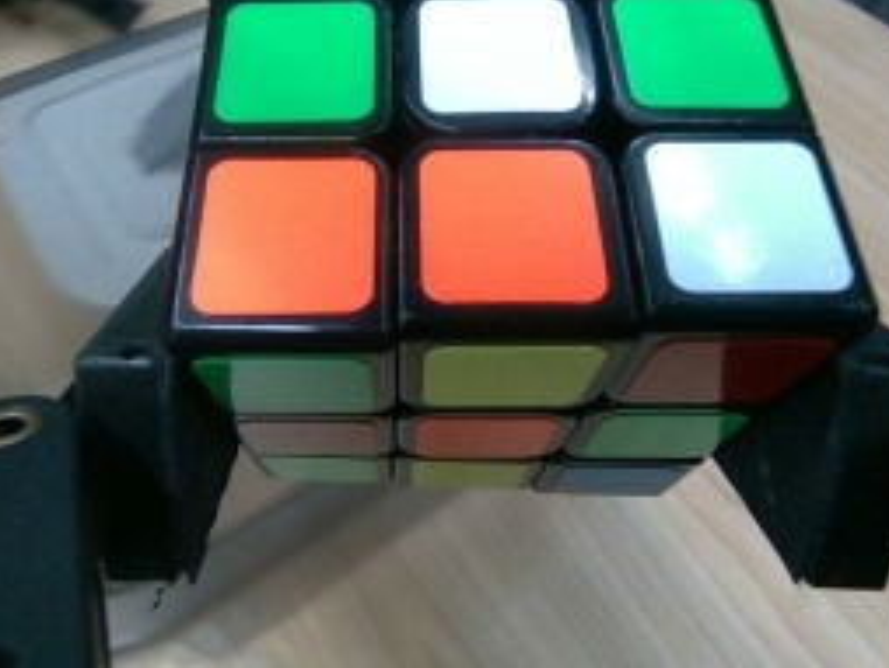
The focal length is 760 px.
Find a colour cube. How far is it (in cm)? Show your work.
Location: (519, 260)
Edges: (187, 183), (831, 183)
Size in the image = 831 - 187 = 644 px
Physical size ≈ 6.2 cm
Depth = focal length · physical size / size in the image = 760 · 6.2 / 644 = 7.3 cm
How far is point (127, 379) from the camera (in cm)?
6.9
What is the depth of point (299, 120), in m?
0.078
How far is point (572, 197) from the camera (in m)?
0.073
